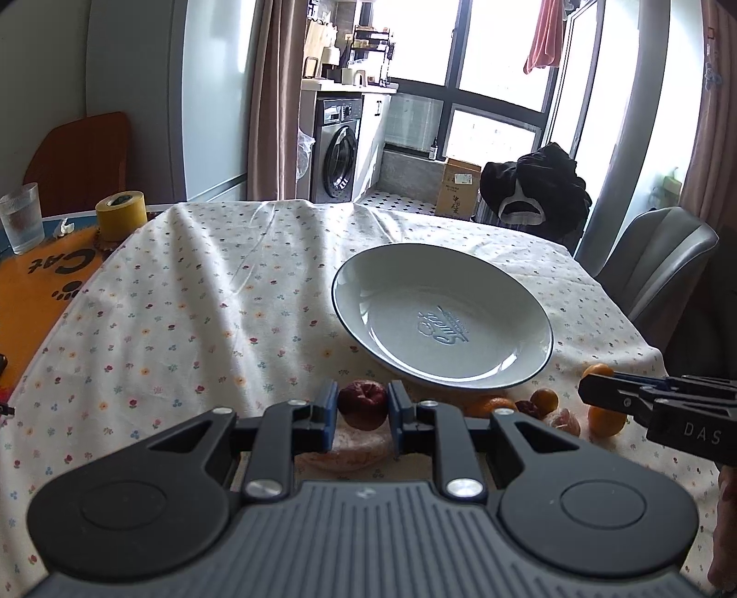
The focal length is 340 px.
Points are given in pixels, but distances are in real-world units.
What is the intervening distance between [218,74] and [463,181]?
1892 millimetres

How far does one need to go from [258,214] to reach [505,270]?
0.366 metres

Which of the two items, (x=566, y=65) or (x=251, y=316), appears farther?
(x=566, y=65)

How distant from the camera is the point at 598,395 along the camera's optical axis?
16.1 centimetres

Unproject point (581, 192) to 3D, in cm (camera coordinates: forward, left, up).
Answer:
(102.4, -80.0, 42.0)

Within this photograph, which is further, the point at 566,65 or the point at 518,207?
the point at 566,65

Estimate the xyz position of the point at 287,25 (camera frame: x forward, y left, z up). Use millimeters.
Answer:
(867, 266, 977)

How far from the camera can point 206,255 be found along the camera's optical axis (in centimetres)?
35.4

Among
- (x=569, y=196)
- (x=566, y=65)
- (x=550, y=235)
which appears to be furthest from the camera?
(x=566, y=65)

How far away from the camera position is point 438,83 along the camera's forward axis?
7.517 ft

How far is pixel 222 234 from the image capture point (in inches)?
16.59

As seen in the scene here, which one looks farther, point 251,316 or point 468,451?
point 251,316

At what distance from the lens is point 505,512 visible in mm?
50

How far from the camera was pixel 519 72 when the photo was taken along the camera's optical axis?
198.5 cm

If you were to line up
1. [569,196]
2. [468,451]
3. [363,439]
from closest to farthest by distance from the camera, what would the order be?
[468,451] → [363,439] → [569,196]

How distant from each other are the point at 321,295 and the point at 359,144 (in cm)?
202.5

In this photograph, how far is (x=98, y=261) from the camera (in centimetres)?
34.6

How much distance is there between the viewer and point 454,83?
2.219m

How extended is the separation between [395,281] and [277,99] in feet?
3.325

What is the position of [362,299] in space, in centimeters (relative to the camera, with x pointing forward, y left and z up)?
(31.5, 0.1, 0.7)

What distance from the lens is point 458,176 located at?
227.2 cm

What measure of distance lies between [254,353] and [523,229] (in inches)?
47.43

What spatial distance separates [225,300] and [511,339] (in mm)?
272
